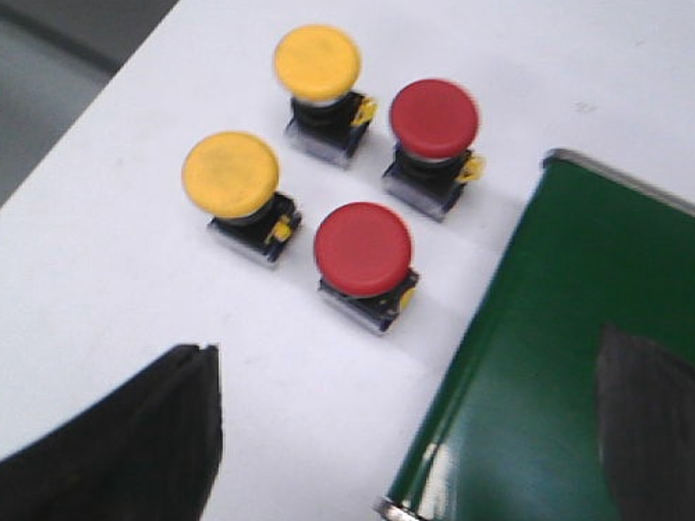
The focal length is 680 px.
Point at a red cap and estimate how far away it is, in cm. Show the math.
Pixel: (433, 114)
Endpoints: (390, 119), (478, 119)
Apparent size = 478 - 390 = 88 px
Real size ≈ 3.7 cm
Depth = focal length * real size / apparent size = 680 * 3.7 / 88 = 28.6 cm
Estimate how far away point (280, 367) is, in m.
0.319
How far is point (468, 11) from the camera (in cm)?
39.9
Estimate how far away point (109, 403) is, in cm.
8.9
